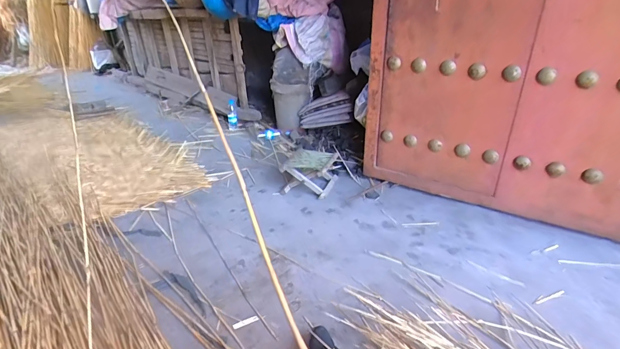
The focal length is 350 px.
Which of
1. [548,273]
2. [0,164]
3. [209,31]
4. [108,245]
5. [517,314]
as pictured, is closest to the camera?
[517,314]

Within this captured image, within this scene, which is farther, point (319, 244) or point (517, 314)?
point (319, 244)

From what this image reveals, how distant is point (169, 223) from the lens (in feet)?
5.155

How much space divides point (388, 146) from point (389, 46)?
47.0 centimetres

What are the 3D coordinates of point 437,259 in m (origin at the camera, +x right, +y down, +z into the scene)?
(0.477, 0.319, 1.325)

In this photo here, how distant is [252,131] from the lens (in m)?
2.590

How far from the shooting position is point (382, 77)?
1.653 m

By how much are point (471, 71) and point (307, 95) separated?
3.507ft

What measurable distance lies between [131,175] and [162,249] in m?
0.726

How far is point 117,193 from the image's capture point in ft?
5.845

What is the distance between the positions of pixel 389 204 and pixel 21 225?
1.520 metres

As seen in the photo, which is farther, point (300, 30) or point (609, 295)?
point (300, 30)

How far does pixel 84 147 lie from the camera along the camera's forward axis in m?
2.272

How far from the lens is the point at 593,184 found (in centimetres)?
132.7

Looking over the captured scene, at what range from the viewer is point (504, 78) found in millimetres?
1372

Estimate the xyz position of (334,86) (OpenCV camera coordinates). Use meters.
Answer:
(0.157, -0.558, 2.239)

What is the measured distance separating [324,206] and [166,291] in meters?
0.767

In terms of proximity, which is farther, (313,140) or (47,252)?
(313,140)

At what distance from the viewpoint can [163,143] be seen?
2.381 meters

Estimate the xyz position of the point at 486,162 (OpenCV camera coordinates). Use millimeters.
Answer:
(746, -51, 1495)

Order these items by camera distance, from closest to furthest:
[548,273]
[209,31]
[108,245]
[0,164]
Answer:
1. [548,273]
2. [108,245]
3. [0,164]
4. [209,31]

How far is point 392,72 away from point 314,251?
2.881 feet

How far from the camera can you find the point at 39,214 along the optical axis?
145.4 centimetres
